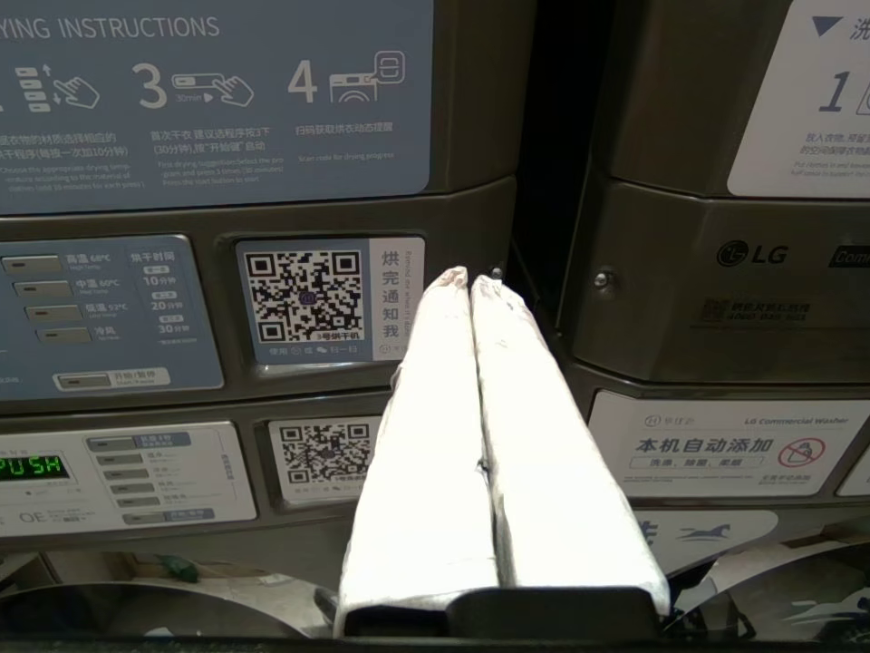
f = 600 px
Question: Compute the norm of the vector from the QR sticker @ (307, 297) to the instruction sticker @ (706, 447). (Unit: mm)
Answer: about 306mm

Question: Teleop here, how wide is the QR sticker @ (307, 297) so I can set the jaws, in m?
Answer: about 0.061m

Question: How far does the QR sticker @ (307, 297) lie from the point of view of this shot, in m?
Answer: about 0.333m

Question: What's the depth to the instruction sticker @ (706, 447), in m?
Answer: about 0.429m

